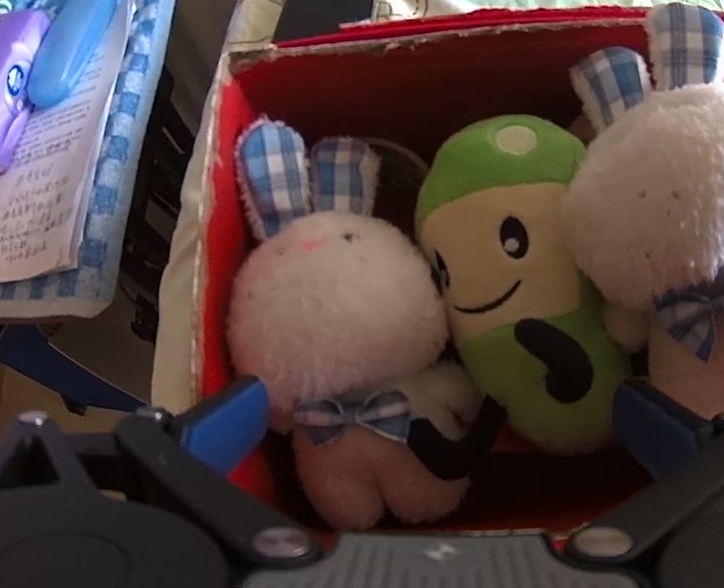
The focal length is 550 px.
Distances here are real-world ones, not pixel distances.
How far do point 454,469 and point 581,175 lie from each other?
10.9 centimetres

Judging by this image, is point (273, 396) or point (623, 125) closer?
point (623, 125)

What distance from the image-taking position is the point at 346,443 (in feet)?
0.62

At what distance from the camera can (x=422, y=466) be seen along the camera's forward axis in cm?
19.0

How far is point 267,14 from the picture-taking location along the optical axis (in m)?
0.39

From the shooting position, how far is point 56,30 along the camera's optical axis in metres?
0.41

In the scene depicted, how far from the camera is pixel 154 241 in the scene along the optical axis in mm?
568

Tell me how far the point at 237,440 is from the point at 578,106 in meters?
0.21

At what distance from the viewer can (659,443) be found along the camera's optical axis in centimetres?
10.0

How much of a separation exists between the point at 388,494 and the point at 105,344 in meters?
0.73

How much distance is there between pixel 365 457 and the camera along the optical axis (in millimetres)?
191

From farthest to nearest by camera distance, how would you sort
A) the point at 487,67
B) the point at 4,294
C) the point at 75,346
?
the point at 75,346 > the point at 4,294 > the point at 487,67

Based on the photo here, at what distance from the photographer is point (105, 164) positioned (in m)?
0.38

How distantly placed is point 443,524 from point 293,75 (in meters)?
0.19

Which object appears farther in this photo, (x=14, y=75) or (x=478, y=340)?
(x=14, y=75)

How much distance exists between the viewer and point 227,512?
2.77 inches

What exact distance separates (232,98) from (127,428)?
0.15 meters

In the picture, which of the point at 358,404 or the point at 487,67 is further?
the point at 487,67

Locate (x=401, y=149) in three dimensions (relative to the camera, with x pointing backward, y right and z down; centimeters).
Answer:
(-25.1, 1.8, -6.8)

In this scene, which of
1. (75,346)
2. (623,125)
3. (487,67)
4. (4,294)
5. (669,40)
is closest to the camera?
(623,125)

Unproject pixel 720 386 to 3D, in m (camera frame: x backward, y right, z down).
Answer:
(-0.131, 0.102, 0.029)

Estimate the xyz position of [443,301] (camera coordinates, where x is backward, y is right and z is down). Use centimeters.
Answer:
(-19.0, 2.8, 0.3)

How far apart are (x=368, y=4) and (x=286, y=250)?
269 millimetres
